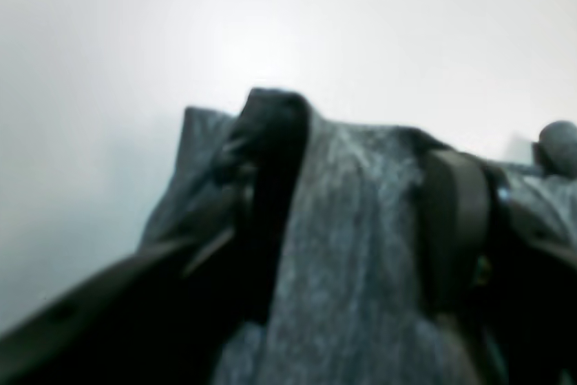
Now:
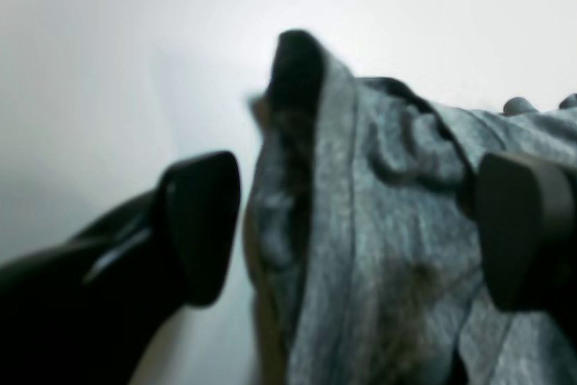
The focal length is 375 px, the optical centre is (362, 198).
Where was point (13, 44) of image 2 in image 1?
out of view
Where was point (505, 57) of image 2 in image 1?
[409, 3]
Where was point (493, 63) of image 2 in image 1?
[389, 18]
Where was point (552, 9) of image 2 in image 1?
out of view
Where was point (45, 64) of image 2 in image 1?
out of view
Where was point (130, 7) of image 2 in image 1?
out of view
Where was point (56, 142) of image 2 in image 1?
out of view
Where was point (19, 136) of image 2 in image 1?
out of view
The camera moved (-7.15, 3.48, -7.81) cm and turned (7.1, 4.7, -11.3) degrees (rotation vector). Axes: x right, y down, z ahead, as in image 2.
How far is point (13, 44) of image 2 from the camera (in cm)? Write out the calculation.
Match in image 1: out of view, so can't triangulate
Depth ≈ 13.0 cm
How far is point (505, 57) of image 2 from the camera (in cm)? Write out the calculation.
Match in image 1: (409, 3)
Lens distortion: small
Without the rotation = (409, 3) rotated by (-7.1, -4.7, 11.3) degrees = (407, 69)
Shift in x = 407 - 505 = -98 px
Pixels from centre = 407 - 362 = 45 px
Depth = (focal length × move right - pixels from centre × move ahead) / shift = (375 × (-7.15) - 45 × (-7.81)) / (-98) = (-2681.25 - (-351.45)) / (-98) = -2329.8 / (-98) = 23.8 cm
